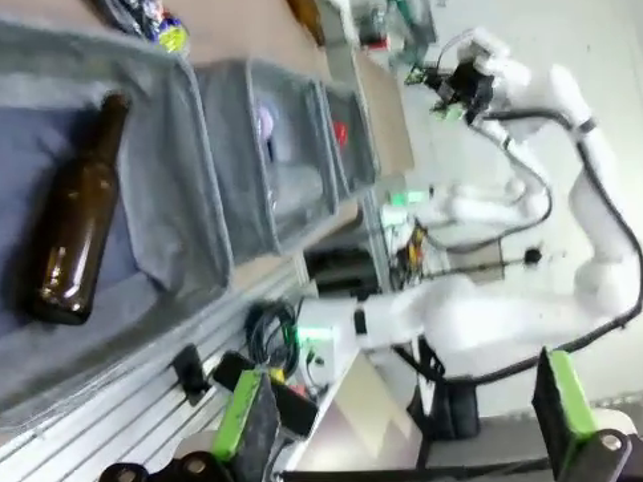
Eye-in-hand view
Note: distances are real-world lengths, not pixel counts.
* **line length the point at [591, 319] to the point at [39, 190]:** 893 millimeters
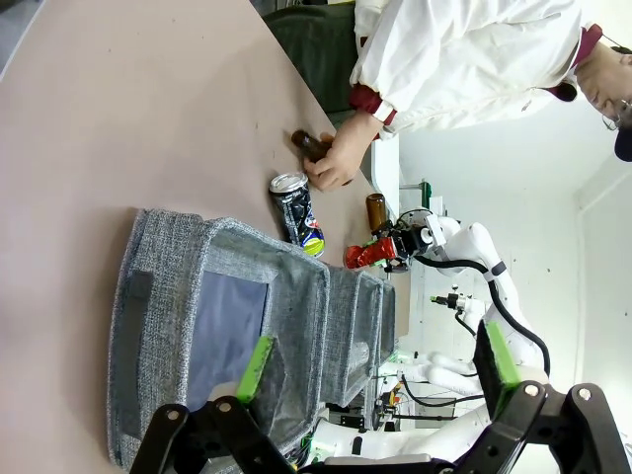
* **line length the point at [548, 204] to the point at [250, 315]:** 3861 millimeters
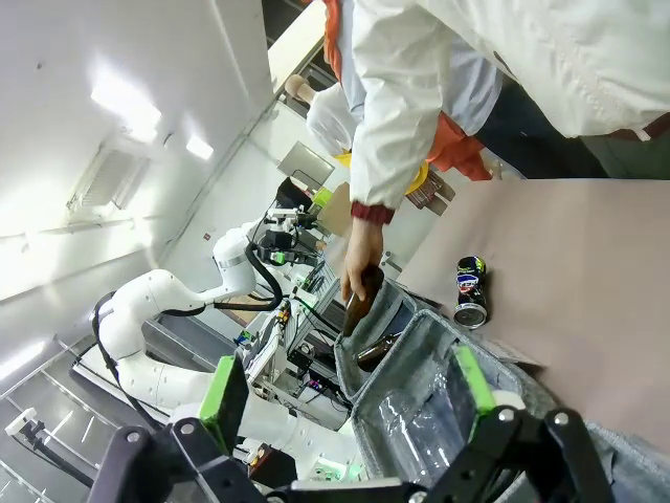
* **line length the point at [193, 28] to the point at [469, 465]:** 2998 millimeters
